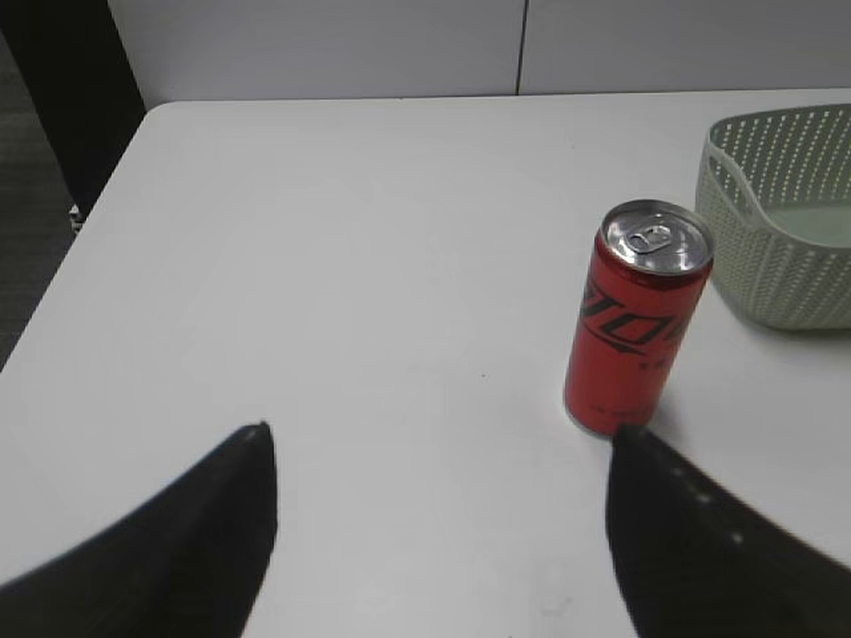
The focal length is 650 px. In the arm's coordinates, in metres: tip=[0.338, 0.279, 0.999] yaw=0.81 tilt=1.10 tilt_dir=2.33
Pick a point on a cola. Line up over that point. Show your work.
Cola: at (636, 323)
Spot straight below the gripper: below the image
Gap right in the image ≈ 0.116 m
Gap up in the image ≈ 0.158 m
Image right, in the arm's axes = (cos(yaw), sin(yaw)) = (cos(0.81), sin(0.81)) = (0.689, 0.724)
Image up, in the arm's axes = (-sin(yaw), cos(yaw)) = (-0.724, 0.689)
Move = gap right · image right + gap up · image up = 0.116 · (0.689, 0.724) + 0.158 · (-0.724, 0.689) = (-0.034, 0.193) m
Goal = tip + move = (0.338, 0.279) + (-0.034, 0.193) = (0.304, 0.472) m
Length of the move = √((-0.034)² + 0.193²) = 0.196 m
Lined up before moving (within 0.02 m)? 0.196 ≥ 0.02, so no
